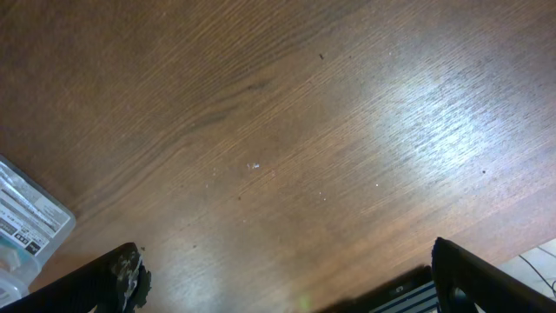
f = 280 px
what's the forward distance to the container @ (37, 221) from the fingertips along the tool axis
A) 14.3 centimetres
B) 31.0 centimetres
A) 14.3 centimetres
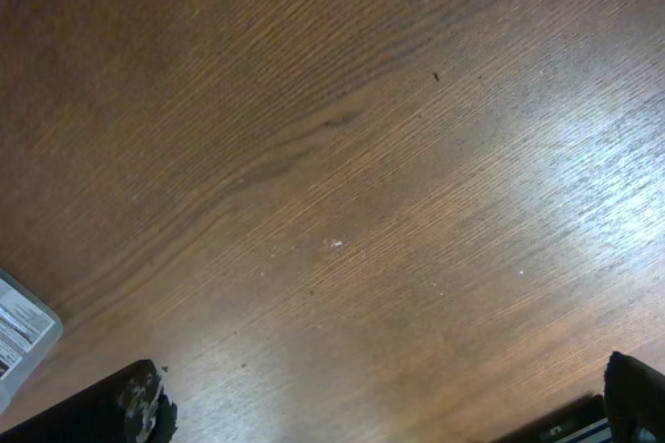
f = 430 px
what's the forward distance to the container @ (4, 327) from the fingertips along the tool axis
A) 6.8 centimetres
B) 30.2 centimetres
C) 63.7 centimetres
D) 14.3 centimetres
D) 14.3 centimetres
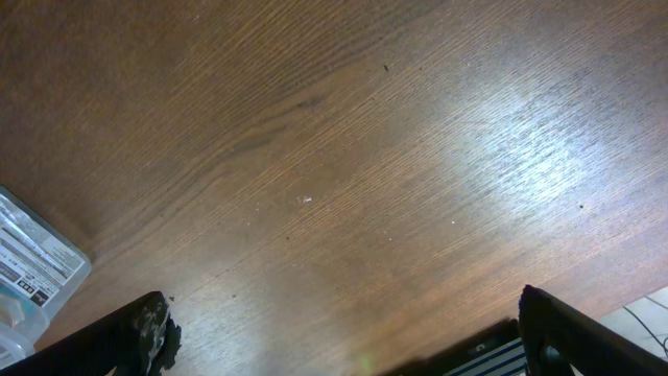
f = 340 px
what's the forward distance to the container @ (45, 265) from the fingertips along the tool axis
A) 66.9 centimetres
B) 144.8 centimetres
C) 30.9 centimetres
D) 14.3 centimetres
D) 14.3 centimetres
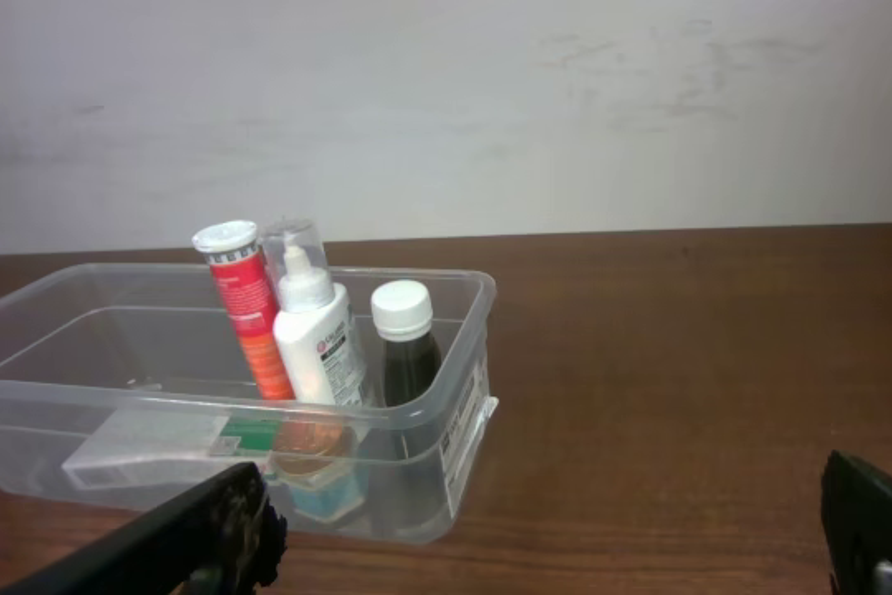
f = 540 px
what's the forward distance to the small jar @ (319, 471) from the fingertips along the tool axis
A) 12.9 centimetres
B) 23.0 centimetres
A) 12.9 centimetres
